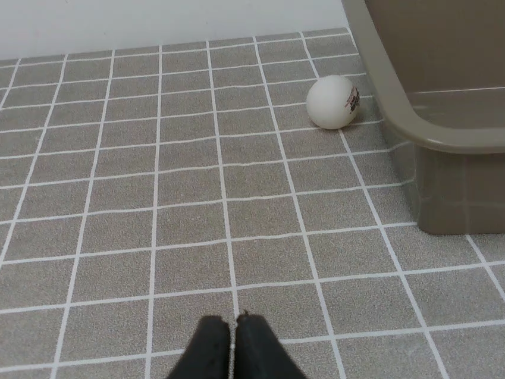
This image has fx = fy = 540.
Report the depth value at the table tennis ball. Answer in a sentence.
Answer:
I'd estimate 40.0 centimeters.
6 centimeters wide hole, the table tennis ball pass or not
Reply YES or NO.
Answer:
YES
